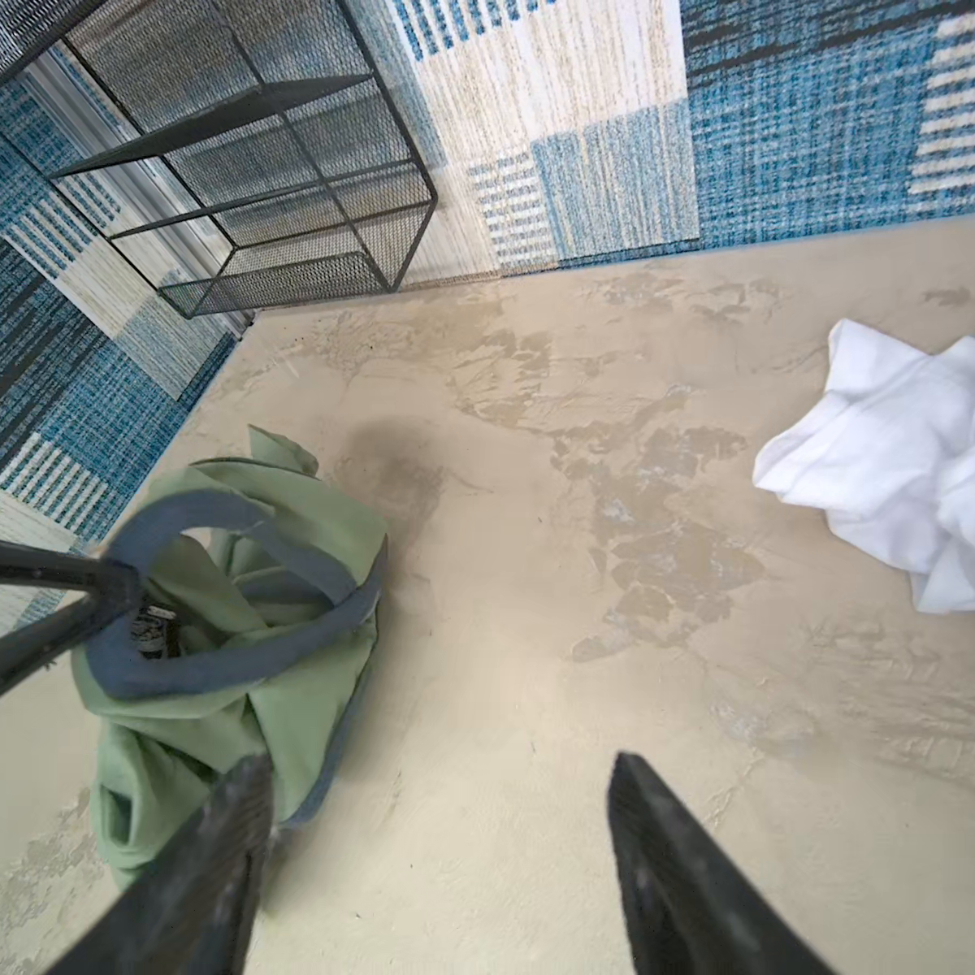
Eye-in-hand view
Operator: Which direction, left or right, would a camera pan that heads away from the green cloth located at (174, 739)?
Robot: Right.
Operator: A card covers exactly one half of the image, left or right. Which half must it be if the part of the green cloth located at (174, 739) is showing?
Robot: Right.
